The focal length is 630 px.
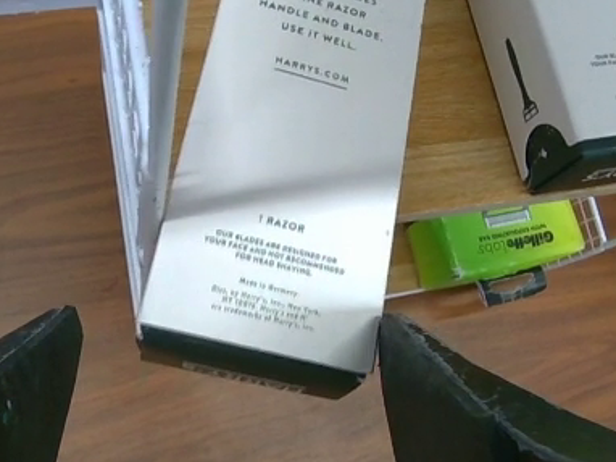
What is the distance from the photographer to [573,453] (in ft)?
0.245

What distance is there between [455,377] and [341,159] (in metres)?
0.070

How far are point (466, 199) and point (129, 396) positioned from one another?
278mm

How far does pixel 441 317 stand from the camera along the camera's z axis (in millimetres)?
463

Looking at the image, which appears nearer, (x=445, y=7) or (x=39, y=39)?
(x=445, y=7)

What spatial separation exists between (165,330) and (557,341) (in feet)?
1.349

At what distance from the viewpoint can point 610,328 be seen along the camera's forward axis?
496mm

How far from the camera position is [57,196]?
414 mm

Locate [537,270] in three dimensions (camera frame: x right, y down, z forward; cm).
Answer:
(15.7, 2.7, 44.2)

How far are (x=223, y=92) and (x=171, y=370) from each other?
0.944 feet

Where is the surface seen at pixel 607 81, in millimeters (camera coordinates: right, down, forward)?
(85, -42, 183)

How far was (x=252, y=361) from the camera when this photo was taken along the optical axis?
0.143 meters

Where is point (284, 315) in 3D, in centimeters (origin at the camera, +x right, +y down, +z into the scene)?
(-0.6, 1.9, 14.4)

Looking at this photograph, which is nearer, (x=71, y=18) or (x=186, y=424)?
(x=186, y=424)

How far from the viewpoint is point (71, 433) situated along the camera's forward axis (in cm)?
38.1

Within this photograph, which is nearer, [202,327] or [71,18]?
[202,327]

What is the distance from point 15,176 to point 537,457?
1.347ft

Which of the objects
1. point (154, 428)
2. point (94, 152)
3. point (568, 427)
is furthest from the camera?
point (94, 152)

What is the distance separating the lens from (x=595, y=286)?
1.648 feet

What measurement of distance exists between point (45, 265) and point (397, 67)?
31.0 centimetres

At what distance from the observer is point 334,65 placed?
0.544ft

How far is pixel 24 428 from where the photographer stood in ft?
0.363

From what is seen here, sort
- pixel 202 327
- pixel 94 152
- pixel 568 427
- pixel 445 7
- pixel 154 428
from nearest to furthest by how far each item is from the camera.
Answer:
pixel 568 427
pixel 202 327
pixel 445 7
pixel 154 428
pixel 94 152
